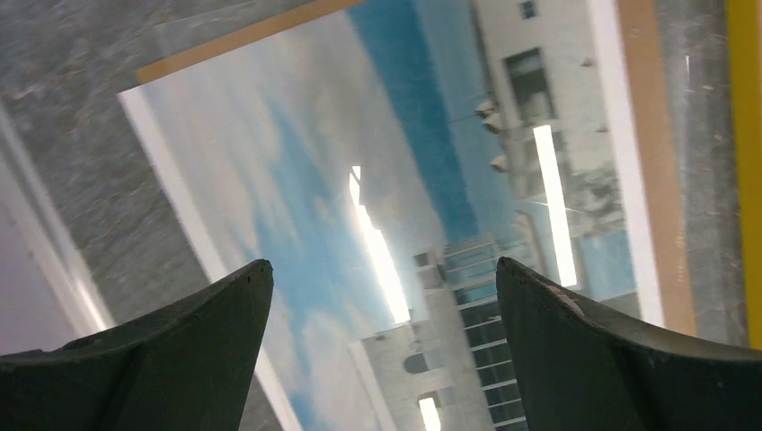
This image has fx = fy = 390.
How far forward is the yellow frame rail located at 744,135, measured from the fingertips along where the gripper points?
A. 11 centimetres B. 16 centimetres C. 36 centimetres D. 24 centimetres
Answer: A. 11 centimetres
Advance the TCP 7 centimetres along its approach direction: would it remain short of the brown backing sheet located at 655,179?
A. Yes B. No
Answer: A. Yes
In which lateral direction, left or right, does the yellow frame rail located at 744,135 sit relative to the gripper?
A. right B. left
Answer: A. right
